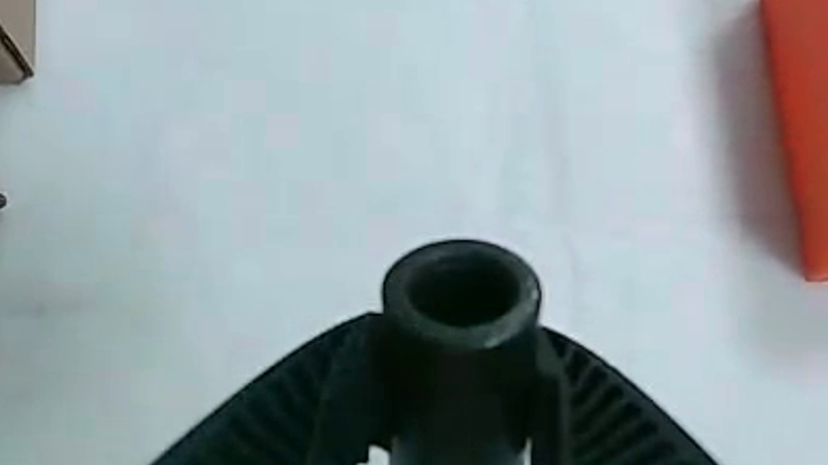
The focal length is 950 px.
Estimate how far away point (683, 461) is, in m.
0.104
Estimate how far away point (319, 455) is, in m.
0.106
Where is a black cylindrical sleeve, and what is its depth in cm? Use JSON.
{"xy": [462, 436], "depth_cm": 12.7}
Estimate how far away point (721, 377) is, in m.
0.272
